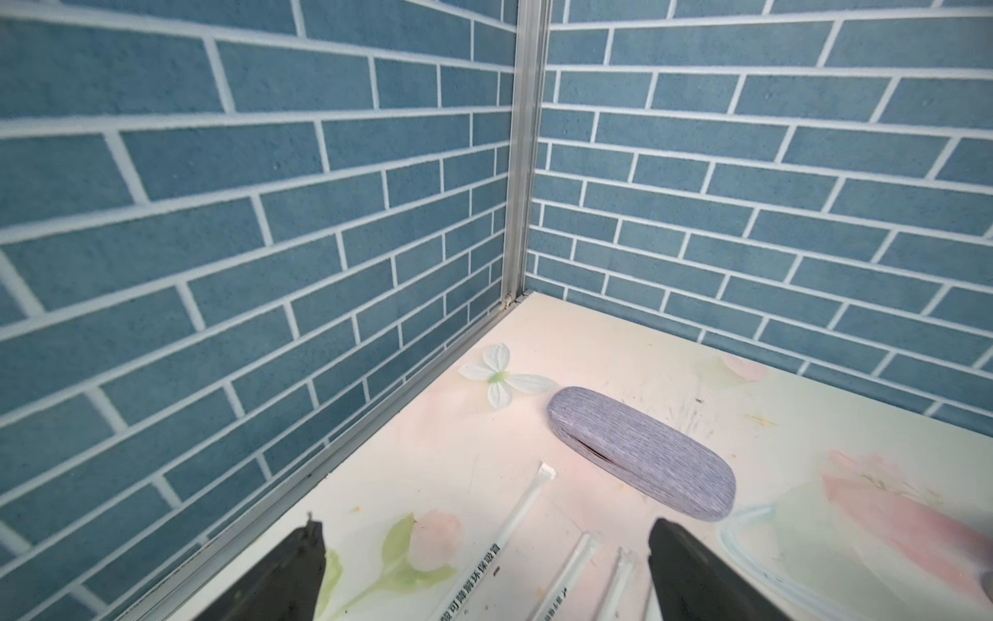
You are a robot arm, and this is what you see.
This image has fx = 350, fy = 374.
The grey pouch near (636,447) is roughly 5.8 cm across.
